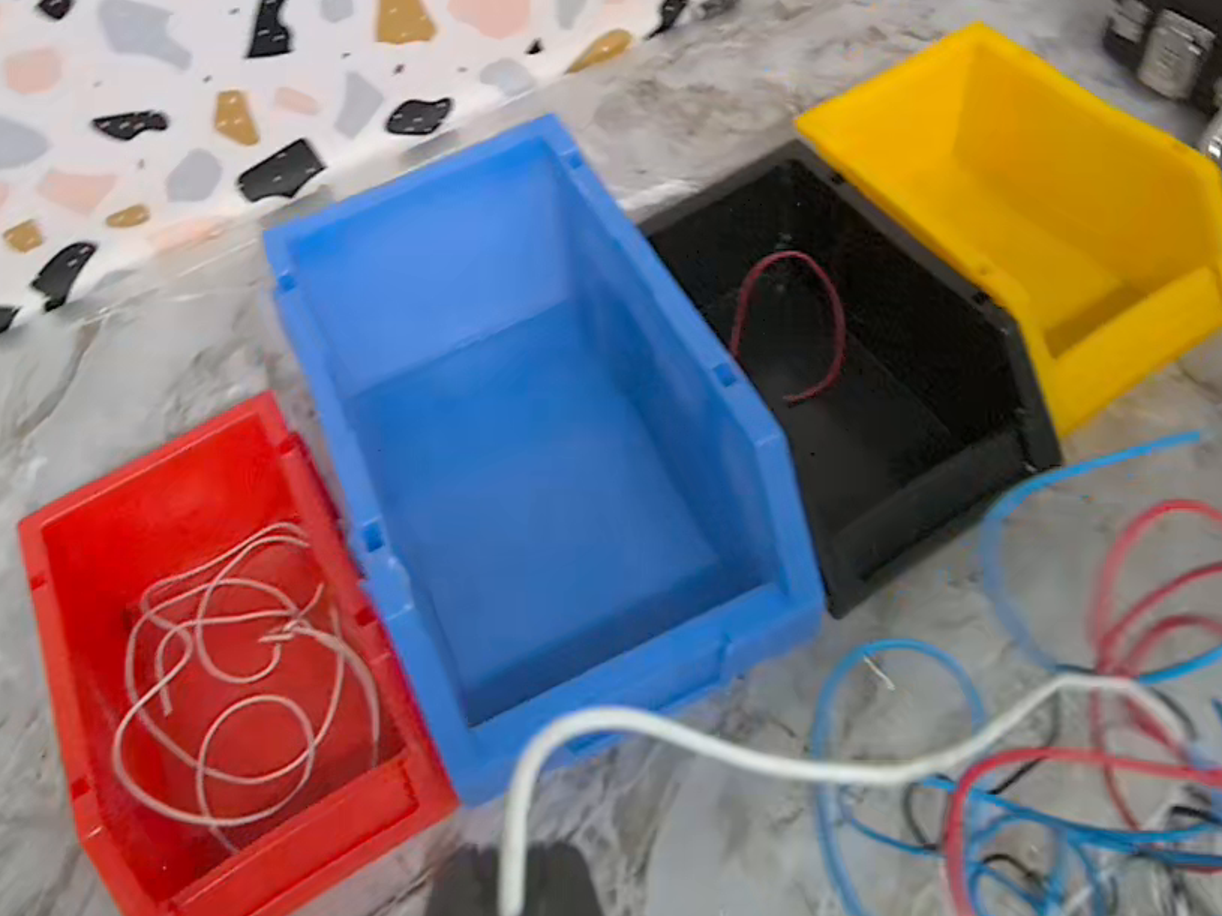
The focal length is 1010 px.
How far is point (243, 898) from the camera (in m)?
0.36
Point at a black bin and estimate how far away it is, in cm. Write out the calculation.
Location: (933, 356)
Edge pixels: (768, 156), (952, 528)
Size in pixels = √((952 − 768)² + (528 − 156)²) = 415 px
True size ≈ 18.1 cm
Depth = focal length × true size ÷ size in pixels = 1010 × 18.1 ÷ 415 = 44.1 cm
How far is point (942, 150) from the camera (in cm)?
54.1
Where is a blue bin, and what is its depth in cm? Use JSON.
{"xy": [552, 437], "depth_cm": 50.4}
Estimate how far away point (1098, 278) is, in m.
0.50
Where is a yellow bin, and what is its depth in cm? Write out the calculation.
Location: (1072, 206)
Edge pixels: (923, 51), (1184, 352)
Size in pixels = √((1184 − 923)² + (352 − 51)²) = 398 px
True size ≈ 18.0 cm
Depth = focal length × true size ÷ size in pixels = 1010 × 18.0 ÷ 398 = 45.7 cm
